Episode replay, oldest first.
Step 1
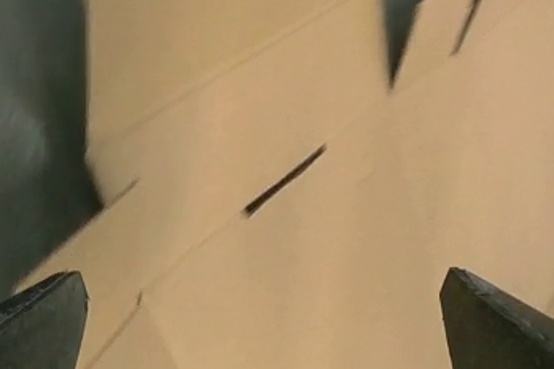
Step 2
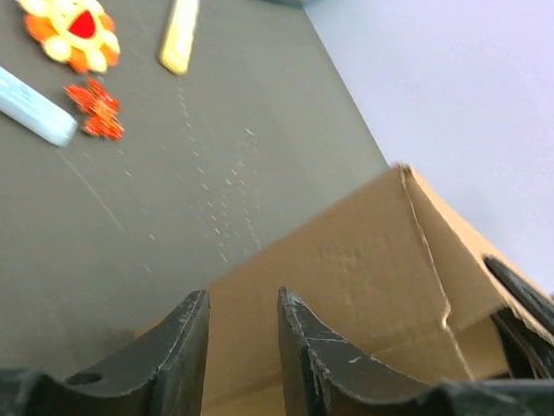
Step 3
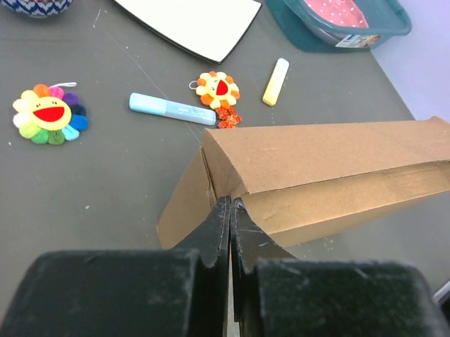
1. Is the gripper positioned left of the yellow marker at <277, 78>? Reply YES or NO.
YES
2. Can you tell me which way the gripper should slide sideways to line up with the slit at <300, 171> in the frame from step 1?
right
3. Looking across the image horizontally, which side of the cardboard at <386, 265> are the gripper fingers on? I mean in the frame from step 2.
left
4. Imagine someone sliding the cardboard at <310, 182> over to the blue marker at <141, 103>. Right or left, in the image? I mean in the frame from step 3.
left
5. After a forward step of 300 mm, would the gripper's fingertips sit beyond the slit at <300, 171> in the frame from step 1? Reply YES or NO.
YES
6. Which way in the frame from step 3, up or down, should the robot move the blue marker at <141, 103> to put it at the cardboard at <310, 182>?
down
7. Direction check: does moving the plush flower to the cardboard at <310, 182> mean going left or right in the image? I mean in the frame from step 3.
right
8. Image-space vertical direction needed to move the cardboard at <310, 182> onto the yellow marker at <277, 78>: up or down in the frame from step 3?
up
